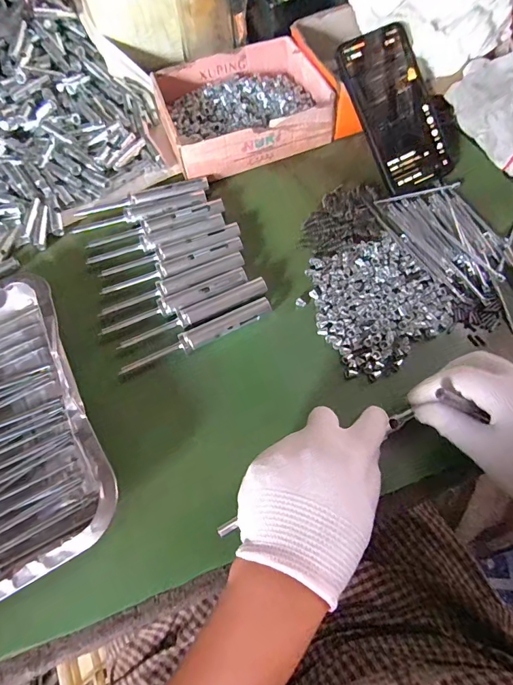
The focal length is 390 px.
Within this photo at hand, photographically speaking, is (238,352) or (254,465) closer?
(254,465)

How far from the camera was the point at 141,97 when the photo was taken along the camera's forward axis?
485mm

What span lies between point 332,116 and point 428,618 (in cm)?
50.1

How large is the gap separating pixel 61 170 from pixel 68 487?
1.111 feet

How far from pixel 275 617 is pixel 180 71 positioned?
51.9 cm

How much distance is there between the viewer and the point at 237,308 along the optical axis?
1.194ft

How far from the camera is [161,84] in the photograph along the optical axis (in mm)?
439

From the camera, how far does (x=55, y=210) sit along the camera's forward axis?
0.422 m

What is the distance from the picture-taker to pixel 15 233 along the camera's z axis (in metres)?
0.416

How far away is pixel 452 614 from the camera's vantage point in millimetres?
362

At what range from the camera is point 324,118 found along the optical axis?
1.355ft

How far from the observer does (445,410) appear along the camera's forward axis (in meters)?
0.280

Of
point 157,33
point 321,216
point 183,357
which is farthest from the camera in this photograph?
point 157,33

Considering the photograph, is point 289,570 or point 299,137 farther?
point 299,137

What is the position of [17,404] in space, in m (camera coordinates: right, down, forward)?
(-0.212, 0.055, 0.347)

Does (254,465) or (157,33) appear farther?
(157,33)

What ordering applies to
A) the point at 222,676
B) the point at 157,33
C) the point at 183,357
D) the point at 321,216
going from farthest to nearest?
the point at 157,33
the point at 321,216
the point at 183,357
the point at 222,676

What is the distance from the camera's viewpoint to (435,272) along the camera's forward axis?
369 mm

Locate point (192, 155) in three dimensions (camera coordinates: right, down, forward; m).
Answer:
(-0.065, -0.190, 0.398)

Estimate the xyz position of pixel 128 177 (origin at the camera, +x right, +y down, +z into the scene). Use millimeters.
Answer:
(-145, -187, 444)

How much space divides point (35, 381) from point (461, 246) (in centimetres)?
41.8

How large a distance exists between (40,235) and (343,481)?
0.388m

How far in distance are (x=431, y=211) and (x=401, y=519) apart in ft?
1.043
